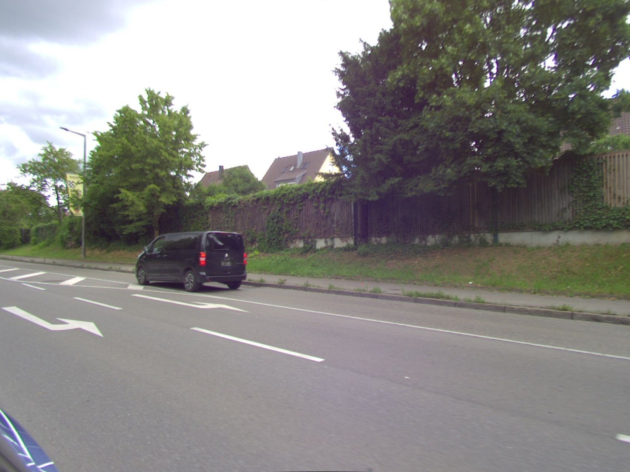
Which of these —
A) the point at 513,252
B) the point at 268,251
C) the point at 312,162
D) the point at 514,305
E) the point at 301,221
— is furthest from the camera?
the point at 312,162

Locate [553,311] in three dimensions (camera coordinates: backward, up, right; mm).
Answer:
(-8232, -1559, 5070)

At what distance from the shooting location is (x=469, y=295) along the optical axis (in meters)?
10.6

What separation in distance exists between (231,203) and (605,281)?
1924cm

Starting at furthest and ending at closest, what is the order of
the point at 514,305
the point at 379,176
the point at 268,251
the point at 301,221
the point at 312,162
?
the point at 312,162, the point at 301,221, the point at 379,176, the point at 268,251, the point at 514,305

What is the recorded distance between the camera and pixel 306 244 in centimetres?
2020

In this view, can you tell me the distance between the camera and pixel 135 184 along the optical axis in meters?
30.7

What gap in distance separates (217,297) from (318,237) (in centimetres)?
893

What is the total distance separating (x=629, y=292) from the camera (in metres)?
9.47

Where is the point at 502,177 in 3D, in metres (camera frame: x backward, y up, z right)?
(-11.99, 1.75, 5.80)

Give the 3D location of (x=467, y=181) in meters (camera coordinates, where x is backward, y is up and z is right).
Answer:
(-12.74, 1.73, 5.00)

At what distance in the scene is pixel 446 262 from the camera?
1441cm

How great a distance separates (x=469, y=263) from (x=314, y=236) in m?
8.18

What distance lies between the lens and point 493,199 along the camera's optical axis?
14.9 m

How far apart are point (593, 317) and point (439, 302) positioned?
3.25 meters

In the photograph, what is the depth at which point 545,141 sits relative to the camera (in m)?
12.1

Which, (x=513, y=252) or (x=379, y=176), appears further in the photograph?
(x=379, y=176)

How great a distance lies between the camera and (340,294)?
39.5 feet

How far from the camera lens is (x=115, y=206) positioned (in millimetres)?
30268

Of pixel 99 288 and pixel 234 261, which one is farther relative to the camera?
pixel 99 288

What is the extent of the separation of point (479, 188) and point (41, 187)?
48.5 m

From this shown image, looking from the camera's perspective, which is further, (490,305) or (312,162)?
(312,162)

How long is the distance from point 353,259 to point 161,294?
810 centimetres
